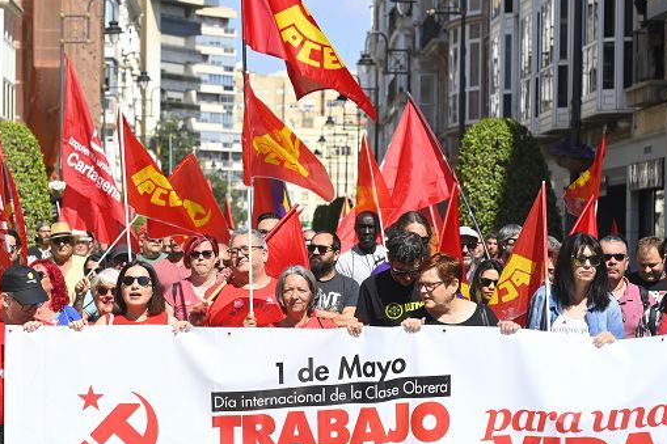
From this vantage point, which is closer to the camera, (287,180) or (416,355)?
(416,355)

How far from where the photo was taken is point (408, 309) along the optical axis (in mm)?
9397

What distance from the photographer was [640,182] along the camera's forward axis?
3952cm

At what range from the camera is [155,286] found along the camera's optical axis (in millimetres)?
9375

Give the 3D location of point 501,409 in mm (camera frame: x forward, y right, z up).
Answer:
(9173, 805, -899)

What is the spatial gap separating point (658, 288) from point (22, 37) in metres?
56.0

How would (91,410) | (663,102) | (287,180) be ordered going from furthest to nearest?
(663,102) > (287,180) > (91,410)

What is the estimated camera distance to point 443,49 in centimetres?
7882

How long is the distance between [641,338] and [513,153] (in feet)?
93.1

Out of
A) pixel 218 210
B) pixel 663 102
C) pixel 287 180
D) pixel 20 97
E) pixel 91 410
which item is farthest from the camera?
pixel 20 97

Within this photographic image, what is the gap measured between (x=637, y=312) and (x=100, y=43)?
67.8 metres

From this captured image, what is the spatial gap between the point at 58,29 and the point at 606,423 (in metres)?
59.8

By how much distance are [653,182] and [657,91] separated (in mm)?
2626

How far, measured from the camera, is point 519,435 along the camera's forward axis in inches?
361

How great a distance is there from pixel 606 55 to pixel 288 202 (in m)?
23.4

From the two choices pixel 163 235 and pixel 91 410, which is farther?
pixel 163 235

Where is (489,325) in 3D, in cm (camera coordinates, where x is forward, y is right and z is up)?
(922, 75, -50)

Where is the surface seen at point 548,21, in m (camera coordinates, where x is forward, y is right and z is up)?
(47.39, 5.30, 4.94)

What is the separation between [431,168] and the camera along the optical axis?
15.0 m

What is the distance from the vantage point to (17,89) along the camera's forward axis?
63.0 metres

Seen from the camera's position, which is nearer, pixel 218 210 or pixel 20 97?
pixel 218 210

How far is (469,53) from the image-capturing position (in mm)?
70361

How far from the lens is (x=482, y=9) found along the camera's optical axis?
67.6m
